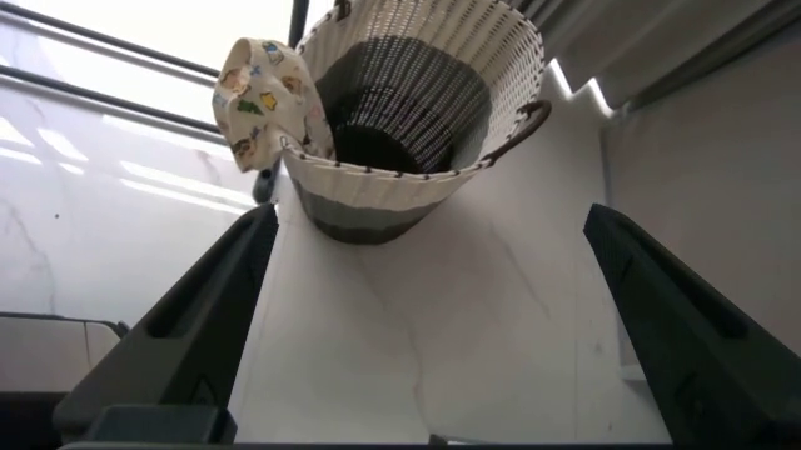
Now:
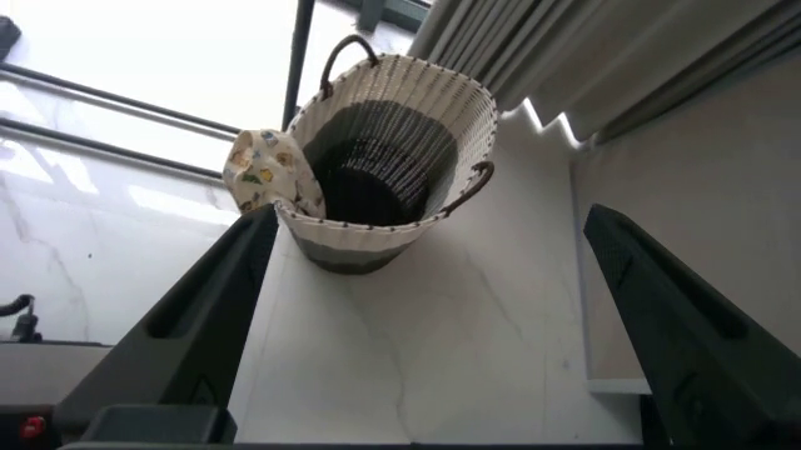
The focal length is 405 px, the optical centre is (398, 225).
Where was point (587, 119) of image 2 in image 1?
[621, 83]
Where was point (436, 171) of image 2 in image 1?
[462, 127]
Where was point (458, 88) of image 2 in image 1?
[497, 20]
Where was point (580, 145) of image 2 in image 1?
[612, 113]
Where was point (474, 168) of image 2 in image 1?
[521, 110]
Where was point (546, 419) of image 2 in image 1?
[576, 409]
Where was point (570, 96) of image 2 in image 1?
[603, 58]
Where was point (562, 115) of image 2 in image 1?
[593, 81]
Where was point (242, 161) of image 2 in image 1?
[236, 85]
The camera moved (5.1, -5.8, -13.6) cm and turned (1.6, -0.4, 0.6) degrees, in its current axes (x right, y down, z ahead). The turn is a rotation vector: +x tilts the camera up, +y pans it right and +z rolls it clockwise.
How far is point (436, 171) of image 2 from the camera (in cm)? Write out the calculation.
Match in image 1: (462, 127)
Lens distortion: small
With the camera's turn undone = (462, 127) rotated by (-1.6, 0.4, -0.6) degrees = (464, 138)
Parallax in y = 138 − 171 = -33 px
Pixels from centre = 138 − 225 = -87 px
Depth = (focal length × move down − pixels from centre × move ahead) ÷ parallax = (405 × (-5.8) − (-87) × (-13.6)) ÷ (-33) = (-2349 − 1183.2) ÷ (-33) = -3532.2 ÷ (-33) = 107.0 cm
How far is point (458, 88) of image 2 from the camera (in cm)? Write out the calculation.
Match in image 1: (497, 20)
Lens distortion: small
With the camera's turn undone = (497, 20) rotated by (-1.6, 0.4, -0.6) degrees = (497, 33)
Parallax in y = 33 − 88 = -55 px
Pixels from centre = 33 − 225 = -192 px
Depth = (focal length × move down − pixels from centre × move ahead) ÷ parallax = (405 × (-5.8) − (-192) × (-13.6)) ÷ (-55) = (-2349 − 2611.2) ÷ (-55) = -4960.2 ÷ (-55) = 90.2 cm
